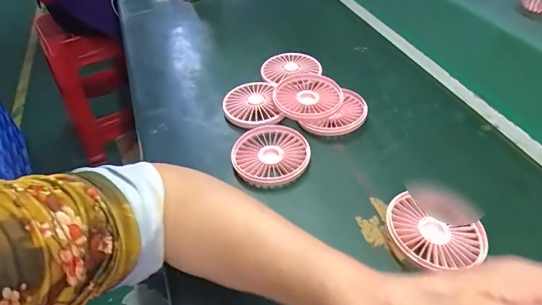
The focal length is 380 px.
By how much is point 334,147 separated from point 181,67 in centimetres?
28.5

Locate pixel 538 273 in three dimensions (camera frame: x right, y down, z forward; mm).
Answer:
(130, 59, 183)

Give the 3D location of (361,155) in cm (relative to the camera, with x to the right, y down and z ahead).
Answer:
(10.6, 0.3, 44.2)

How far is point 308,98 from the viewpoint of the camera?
1.603 ft

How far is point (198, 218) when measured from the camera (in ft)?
0.88

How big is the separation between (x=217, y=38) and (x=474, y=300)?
0.64m

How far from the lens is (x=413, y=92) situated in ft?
1.71

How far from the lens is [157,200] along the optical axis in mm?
284

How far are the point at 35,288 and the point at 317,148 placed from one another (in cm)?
31.2

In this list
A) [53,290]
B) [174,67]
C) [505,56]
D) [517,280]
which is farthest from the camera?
[505,56]

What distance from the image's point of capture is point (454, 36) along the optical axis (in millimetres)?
832

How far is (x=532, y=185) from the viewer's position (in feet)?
1.28

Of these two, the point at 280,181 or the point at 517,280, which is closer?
the point at 517,280

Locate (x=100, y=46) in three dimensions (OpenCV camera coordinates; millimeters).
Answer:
(-475, -294, 1043)

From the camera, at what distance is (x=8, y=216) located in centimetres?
19.2

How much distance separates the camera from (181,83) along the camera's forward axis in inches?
22.32

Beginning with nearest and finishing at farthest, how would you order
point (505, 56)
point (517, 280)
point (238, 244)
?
point (517, 280), point (238, 244), point (505, 56)

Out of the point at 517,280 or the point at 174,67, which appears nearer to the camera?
the point at 517,280

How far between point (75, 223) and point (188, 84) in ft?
1.22

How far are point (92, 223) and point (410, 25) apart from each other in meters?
0.91

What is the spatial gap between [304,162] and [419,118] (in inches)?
6.92

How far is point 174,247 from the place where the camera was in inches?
11.33
